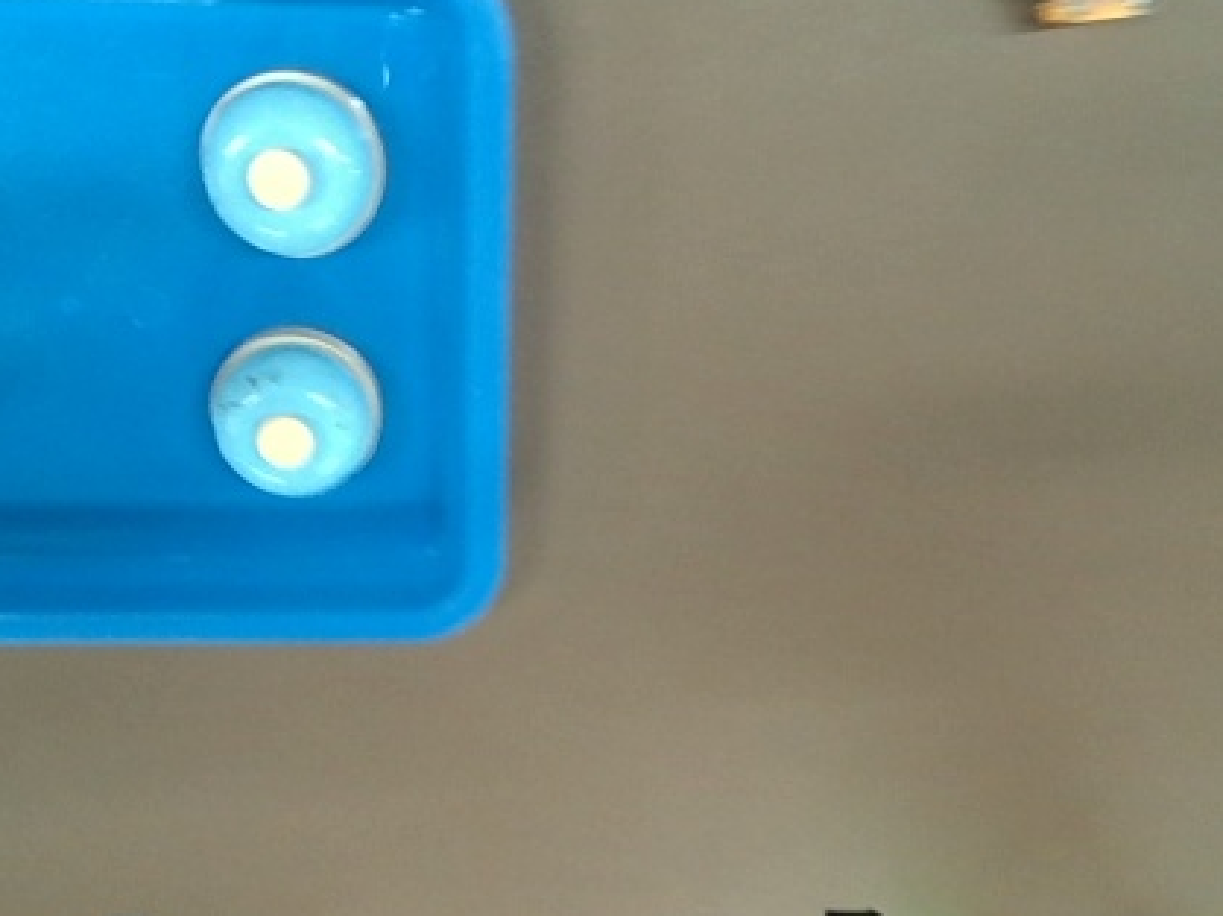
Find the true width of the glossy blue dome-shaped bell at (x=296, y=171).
6.0 cm
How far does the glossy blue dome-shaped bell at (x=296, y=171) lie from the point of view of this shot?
37.3 cm
